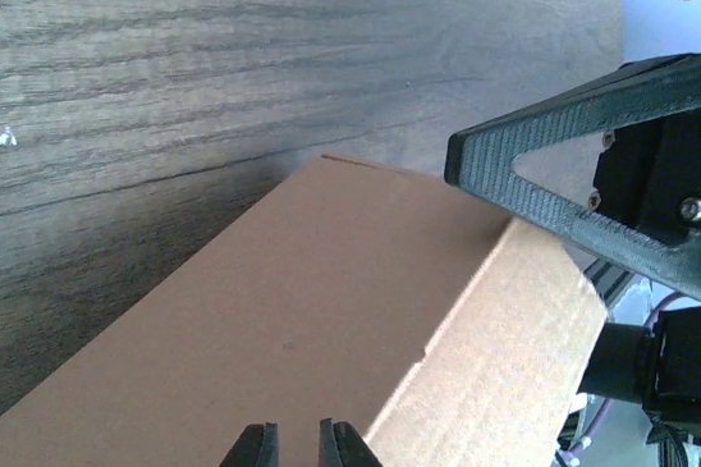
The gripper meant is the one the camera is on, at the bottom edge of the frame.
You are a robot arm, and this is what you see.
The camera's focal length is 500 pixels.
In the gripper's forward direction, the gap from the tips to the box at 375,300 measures 0.049m.
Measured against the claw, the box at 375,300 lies right.
